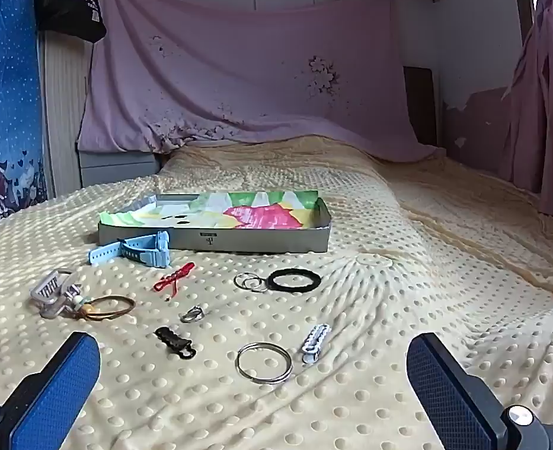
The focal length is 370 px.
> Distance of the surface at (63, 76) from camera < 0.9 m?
nope
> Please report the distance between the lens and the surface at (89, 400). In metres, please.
0.211 m
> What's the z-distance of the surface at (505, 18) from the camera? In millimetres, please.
1060 mm
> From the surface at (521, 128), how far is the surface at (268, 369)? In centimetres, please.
113.7 cm
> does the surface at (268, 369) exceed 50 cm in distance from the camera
nope
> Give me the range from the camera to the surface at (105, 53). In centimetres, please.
166.9 cm
